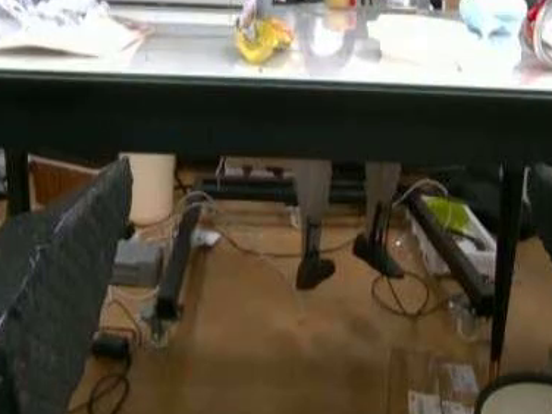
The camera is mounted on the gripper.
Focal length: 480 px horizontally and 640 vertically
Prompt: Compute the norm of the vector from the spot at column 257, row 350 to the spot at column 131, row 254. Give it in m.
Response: Approximately 0.56 m.

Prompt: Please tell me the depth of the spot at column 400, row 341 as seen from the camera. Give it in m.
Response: The camera is 1.54 m from the spot at column 400, row 341.

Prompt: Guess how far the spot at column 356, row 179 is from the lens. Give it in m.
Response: Its depth is about 2.27 m.

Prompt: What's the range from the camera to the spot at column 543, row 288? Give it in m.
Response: It's about 1.74 m away.

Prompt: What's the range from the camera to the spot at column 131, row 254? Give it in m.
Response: 1.73 m or so.

